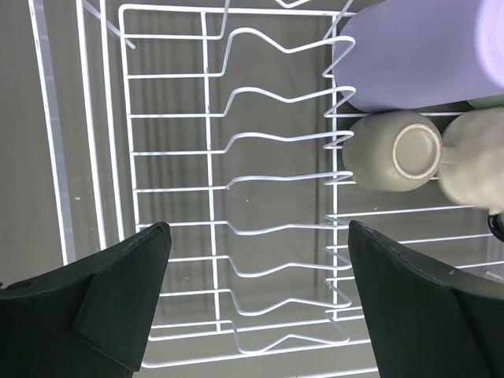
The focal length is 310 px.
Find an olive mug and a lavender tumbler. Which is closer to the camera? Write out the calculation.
Olive mug: pixel (391, 150), depth: about 21.9 cm
Lavender tumbler: pixel (417, 55), depth: about 17.1 cm
Comparison: 17.1 < 21.9
Closer to the camera: lavender tumbler
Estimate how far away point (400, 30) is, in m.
0.179
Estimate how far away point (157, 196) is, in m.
0.271
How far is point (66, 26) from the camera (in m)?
0.242
